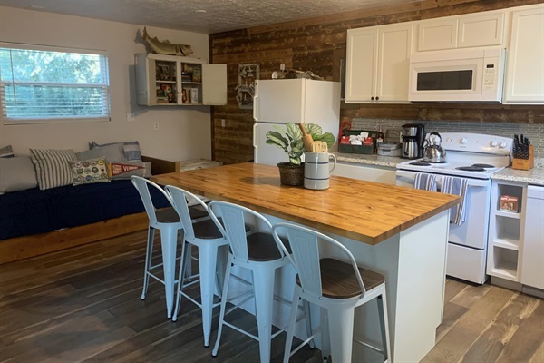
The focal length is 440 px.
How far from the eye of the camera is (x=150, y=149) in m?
5.68

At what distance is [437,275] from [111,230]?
10.8ft

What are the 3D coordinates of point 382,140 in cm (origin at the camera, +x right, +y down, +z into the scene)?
(113, -42, 448)

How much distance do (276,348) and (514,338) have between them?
143 cm

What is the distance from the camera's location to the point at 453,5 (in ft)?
12.6

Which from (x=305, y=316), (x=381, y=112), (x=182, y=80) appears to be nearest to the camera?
(x=305, y=316)

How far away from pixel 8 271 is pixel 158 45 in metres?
3.05

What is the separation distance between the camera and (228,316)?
2.85 meters

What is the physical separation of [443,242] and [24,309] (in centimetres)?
274

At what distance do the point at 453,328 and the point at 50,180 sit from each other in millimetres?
3822

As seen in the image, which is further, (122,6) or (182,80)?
(182,80)

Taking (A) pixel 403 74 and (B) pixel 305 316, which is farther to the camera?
(A) pixel 403 74

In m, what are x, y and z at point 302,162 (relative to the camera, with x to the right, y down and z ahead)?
(0.18, -0.11, 2.58)

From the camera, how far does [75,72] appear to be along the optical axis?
499cm

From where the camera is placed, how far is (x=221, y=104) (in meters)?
5.89

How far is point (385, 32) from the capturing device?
4043mm

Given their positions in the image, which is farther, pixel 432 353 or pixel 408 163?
pixel 408 163

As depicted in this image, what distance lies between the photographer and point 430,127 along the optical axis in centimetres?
416

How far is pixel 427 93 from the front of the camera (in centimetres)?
374

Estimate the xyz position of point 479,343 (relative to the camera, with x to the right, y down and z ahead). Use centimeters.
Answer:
(122, 95, 257)

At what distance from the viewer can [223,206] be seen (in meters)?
2.10

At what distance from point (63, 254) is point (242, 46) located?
3361 millimetres

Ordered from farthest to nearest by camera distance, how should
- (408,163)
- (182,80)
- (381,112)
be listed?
(182,80)
(381,112)
(408,163)
